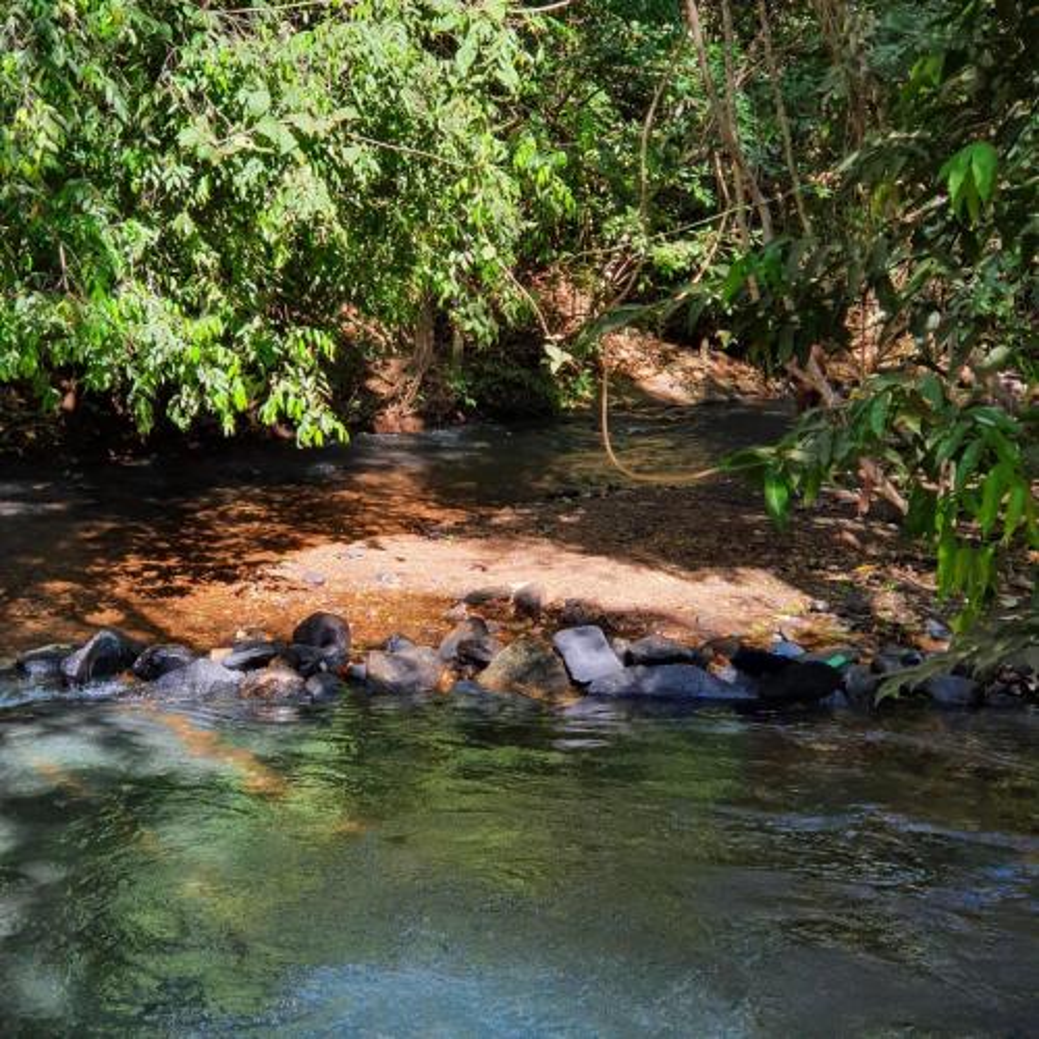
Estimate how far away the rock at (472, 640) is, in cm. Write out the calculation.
Edges: (438, 647), (499, 647)
Physical size ≈ 35.5 cm
Apparent size = 499 - 438 = 61 px
Focal length ≈ 1420 px
Distance from the camera = focal length * physical size / apparent size = 1420 * 35.5 / 61 = 826.4 cm
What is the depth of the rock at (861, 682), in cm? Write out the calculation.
Edges: (861, 664), (861, 704)
Physical size ≈ 21.9 cm
Apparent size = 704 - 664 = 40 px
Distance from the camera = focal length * physical size / apparent size = 1420 * 21.9 / 40 = 777.4 cm
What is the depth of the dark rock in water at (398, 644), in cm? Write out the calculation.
Edges: (381, 647), (411, 640)
Physical size ≈ 17.4 cm
Apparent size = sqrt((411 - 381)^2 + (647 - 640)^2) = 31 px
Distance from the camera = focal length * physical size / apparent size = 1420 * 17.4 / 31 = 797.0 cm
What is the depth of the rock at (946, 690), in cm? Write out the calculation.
Edges: (921, 687), (978, 687)
Physical size ≈ 31.4 cm
Apparent size = 978 - 921 = 57 px
Distance from the camera = focal length * physical size / apparent size = 1420 * 31.4 / 57 = 782.2 cm
